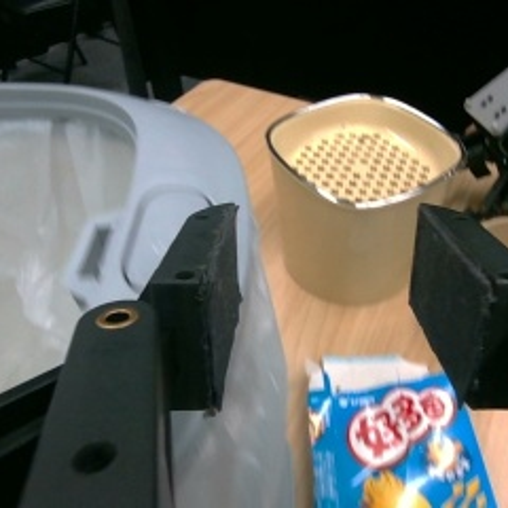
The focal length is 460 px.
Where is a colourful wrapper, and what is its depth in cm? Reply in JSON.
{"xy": [396, 460], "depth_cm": 29.7}
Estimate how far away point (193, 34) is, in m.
1.09
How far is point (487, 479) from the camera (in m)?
0.28
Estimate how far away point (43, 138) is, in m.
0.19
